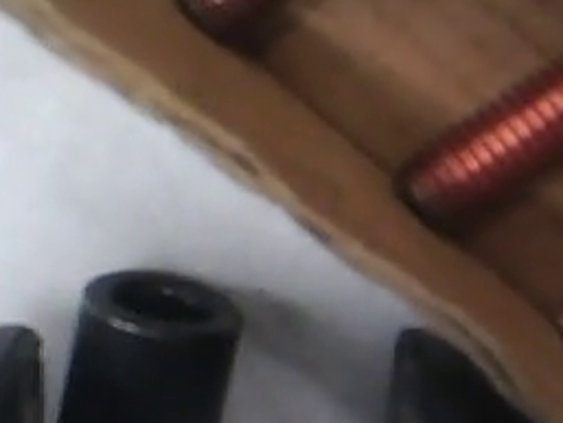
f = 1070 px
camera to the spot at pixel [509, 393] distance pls Close to 0.100 meters.
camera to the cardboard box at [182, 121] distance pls Close to 0.089 meters.
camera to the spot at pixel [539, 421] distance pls Close to 0.098 meters.
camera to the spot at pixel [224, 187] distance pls Close to 0.126 meters.
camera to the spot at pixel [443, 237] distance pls Close to 0.119 meters.
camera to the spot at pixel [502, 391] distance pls Close to 0.101 meters.
